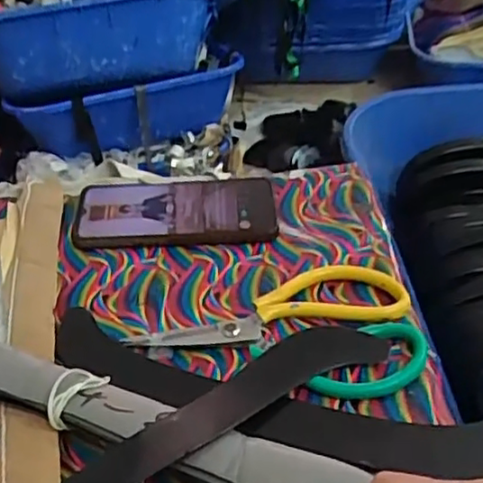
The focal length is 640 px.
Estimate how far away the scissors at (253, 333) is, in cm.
41.8
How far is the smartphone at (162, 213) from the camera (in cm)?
52.1
